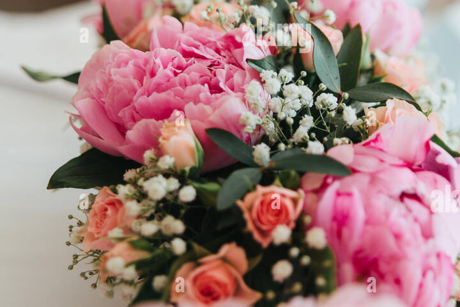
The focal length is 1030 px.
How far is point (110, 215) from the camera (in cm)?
48.0
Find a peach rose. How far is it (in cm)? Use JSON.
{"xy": [214, 278], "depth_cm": 43.2}
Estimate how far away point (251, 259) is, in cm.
44.6
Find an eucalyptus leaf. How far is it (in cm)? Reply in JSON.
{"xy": [91, 171], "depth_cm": 52.5}
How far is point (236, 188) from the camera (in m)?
0.448
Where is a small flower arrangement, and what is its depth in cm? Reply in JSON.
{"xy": [276, 143], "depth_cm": 50.2}
